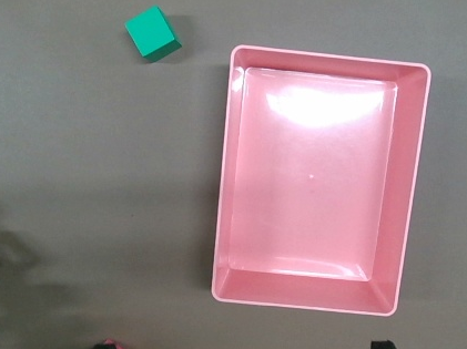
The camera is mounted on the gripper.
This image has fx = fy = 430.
need width of the green cube
Measure in cm.
Answer: 5.3
Depth to the green cube, please. Measure in cm.
Answer: 55.9
